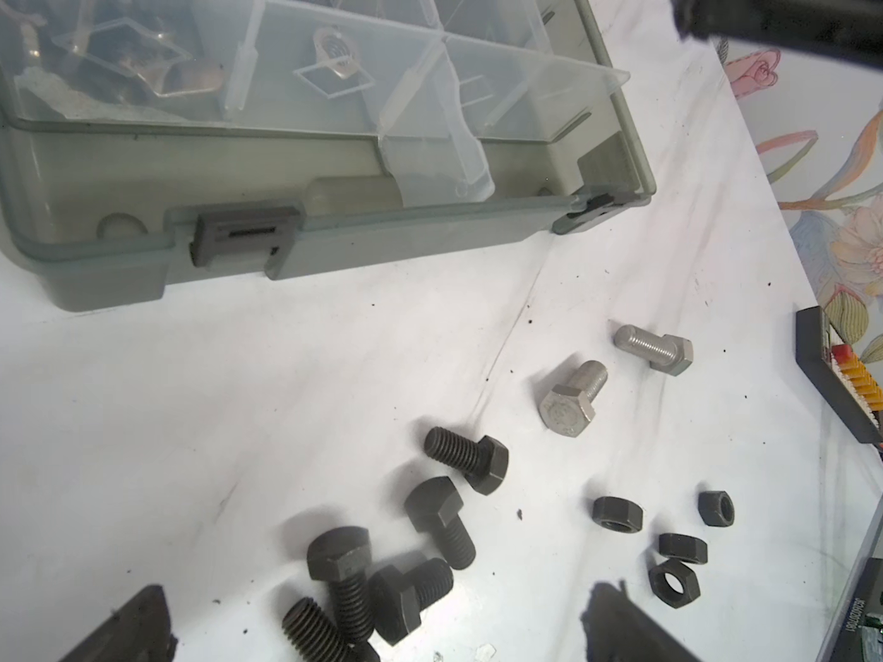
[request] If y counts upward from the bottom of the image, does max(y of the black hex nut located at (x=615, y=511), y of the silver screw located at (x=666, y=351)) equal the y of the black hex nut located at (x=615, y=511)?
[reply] No.
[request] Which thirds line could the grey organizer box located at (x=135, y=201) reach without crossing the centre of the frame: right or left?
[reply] Left.
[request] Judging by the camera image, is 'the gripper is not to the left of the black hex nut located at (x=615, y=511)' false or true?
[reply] False.
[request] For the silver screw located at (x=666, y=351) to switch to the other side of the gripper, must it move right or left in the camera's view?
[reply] Left.
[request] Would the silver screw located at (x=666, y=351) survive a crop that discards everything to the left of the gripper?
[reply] Yes.
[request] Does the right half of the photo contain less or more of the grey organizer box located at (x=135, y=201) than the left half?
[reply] Less.
